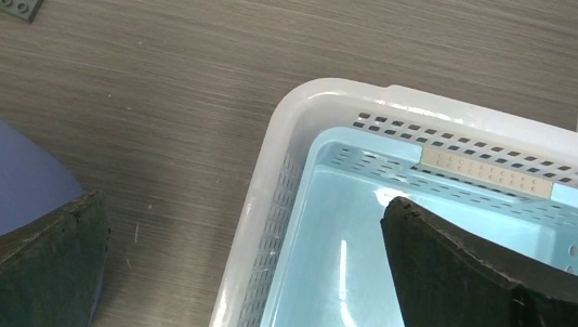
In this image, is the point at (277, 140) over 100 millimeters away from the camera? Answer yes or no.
yes
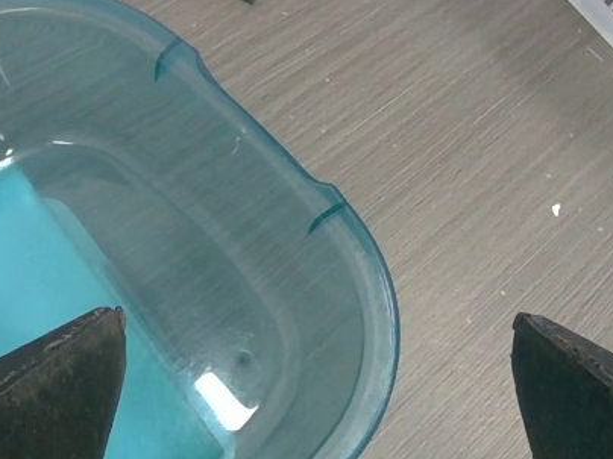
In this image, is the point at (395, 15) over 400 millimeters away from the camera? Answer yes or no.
yes
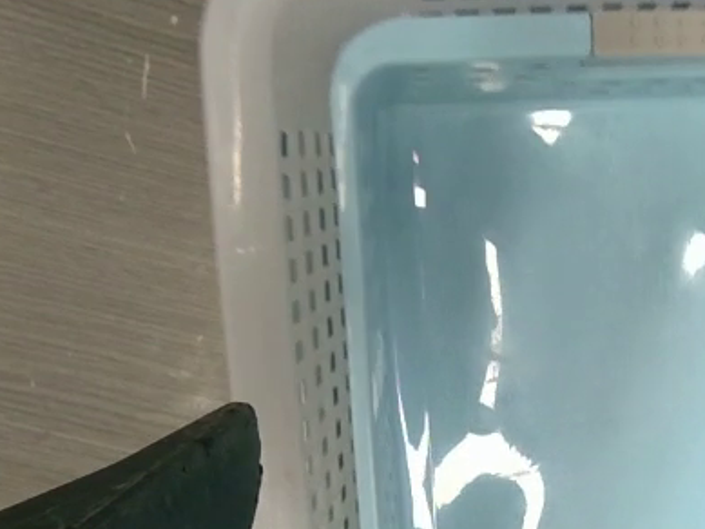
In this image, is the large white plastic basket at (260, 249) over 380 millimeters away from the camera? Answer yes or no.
no
